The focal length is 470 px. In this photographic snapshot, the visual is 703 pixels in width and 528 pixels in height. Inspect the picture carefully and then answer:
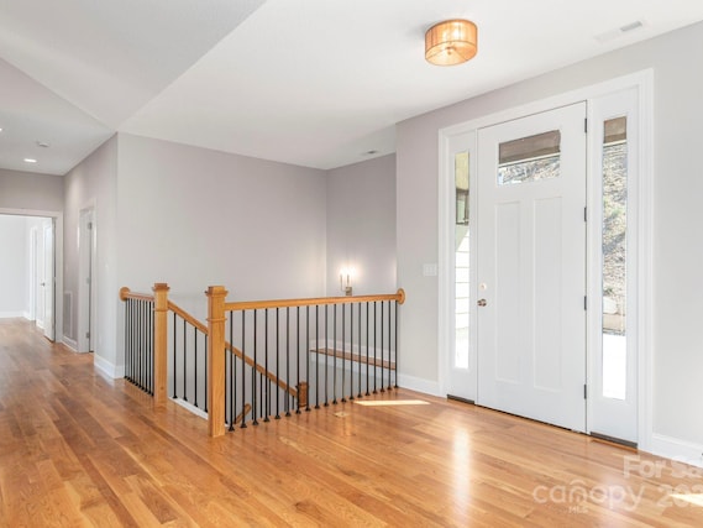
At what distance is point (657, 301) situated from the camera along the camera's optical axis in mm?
2898

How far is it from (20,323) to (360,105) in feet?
29.9

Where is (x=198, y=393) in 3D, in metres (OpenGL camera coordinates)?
(-1.83, -1.55, -5.56)

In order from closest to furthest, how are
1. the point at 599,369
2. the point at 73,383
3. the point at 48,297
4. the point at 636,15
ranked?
the point at 636,15, the point at 599,369, the point at 73,383, the point at 48,297

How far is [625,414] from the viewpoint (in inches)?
120

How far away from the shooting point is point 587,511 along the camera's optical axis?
7.26ft

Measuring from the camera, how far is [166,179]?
533cm

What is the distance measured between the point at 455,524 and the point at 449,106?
330cm

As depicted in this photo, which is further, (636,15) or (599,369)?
(599,369)

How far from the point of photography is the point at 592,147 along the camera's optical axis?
3.20 metres

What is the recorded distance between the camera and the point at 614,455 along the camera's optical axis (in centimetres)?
288

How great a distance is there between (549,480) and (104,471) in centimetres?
247

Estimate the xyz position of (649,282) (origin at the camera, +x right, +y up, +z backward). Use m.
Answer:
(1.88, -0.12, -2.92)

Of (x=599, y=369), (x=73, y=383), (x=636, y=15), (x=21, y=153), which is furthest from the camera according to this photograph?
(x=21, y=153)

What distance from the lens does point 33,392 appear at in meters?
4.32

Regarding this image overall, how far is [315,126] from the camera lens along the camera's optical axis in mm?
4781

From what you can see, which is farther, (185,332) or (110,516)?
(185,332)

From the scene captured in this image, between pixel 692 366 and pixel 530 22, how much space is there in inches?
89.3

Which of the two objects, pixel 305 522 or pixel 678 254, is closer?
pixel 305 522

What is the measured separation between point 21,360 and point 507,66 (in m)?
6.37

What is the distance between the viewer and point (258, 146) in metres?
5.60

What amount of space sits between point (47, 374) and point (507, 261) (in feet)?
16.2

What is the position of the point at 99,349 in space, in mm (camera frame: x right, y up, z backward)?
(-2972, -1005, -5512)
